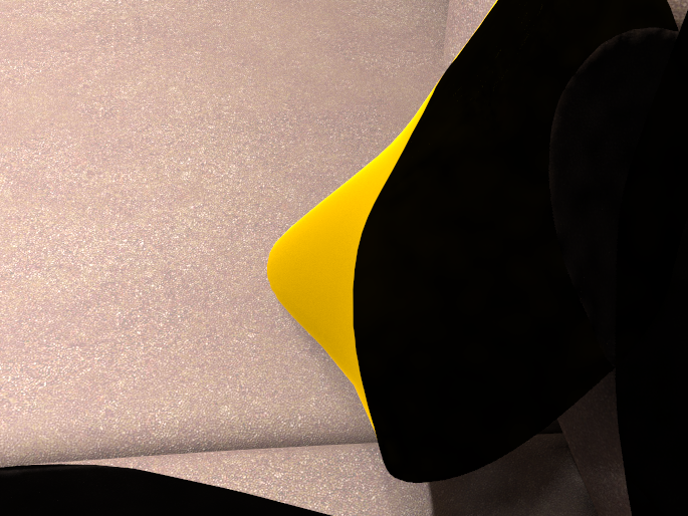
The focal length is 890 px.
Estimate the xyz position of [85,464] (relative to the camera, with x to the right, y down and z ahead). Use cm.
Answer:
(-25, 20, 89)

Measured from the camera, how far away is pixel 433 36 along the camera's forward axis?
1.48 m

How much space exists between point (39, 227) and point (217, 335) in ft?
0.83

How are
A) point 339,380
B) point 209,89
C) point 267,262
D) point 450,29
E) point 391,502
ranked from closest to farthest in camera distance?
point 391,502
point 339,380
point 267,262
point 209,89
point 450,29

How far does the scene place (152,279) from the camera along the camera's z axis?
3.35 ft

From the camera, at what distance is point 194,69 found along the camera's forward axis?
1.27 metres

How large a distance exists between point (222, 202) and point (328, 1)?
544 millimetres

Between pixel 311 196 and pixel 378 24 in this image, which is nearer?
pixel 311 196

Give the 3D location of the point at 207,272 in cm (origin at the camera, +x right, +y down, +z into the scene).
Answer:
(-16, 2, 104)

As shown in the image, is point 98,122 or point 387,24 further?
point 387,24

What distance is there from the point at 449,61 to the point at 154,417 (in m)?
0.78

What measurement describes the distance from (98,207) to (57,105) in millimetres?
196

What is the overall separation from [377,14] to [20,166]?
67 centimetres

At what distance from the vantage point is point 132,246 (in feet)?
3.43

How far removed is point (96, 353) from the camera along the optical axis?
954 mm

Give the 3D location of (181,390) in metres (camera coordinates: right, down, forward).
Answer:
(-0.17, 0.14, 0.94)

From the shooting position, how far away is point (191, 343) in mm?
979

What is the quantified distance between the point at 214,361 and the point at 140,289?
12cm

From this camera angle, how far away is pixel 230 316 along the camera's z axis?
1.01 m

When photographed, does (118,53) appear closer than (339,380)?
No

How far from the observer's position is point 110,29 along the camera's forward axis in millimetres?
1318

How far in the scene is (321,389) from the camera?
0.97 meters

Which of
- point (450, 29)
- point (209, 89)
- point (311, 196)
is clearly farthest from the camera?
point (450, 29)
